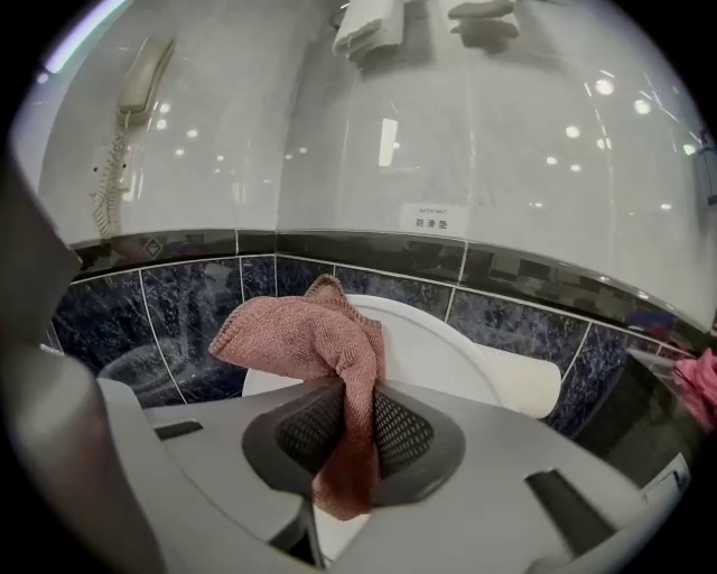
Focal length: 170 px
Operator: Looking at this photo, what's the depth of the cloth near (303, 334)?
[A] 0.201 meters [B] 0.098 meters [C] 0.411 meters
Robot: B
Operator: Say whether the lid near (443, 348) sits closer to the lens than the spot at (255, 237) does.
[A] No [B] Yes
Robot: B
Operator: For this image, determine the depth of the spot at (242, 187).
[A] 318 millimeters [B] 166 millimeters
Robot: A
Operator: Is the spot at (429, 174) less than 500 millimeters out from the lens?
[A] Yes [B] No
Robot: A
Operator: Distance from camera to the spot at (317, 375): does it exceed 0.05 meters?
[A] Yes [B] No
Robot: A
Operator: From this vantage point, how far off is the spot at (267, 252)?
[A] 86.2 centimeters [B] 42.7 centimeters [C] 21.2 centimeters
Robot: B
